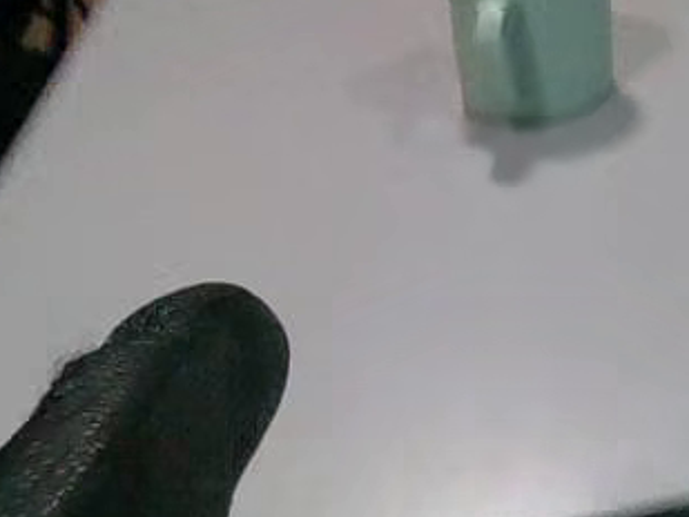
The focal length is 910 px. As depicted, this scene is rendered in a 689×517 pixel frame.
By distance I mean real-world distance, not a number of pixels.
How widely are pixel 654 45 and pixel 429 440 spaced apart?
0.288 metres

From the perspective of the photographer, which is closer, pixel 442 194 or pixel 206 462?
pixel 206 462

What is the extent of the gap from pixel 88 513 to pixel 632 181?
1.088 ft

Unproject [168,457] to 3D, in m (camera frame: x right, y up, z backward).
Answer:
(-0.014, -0.016, -0.075)

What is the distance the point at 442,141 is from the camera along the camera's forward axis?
0.417m

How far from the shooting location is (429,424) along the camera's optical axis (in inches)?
10.80

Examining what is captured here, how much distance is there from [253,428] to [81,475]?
0.032 m

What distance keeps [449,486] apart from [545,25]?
214 mm

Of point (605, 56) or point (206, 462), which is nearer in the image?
point (206, 462)

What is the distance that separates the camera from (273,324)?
0.105 m

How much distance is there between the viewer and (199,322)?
90mm

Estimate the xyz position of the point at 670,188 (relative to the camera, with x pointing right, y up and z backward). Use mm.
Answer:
(131, 28, -353)

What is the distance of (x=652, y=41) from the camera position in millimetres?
465

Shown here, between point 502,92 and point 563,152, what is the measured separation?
0.040m

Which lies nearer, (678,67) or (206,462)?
(206,462)

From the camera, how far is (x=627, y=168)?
372 millimetres

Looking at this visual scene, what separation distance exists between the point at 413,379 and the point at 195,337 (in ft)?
0.689

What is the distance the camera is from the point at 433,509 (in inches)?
9.77

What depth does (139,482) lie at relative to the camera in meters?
0.070

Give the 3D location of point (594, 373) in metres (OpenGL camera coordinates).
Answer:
(0.078, -0.036, -0.277)

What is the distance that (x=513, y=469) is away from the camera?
0.830 feet
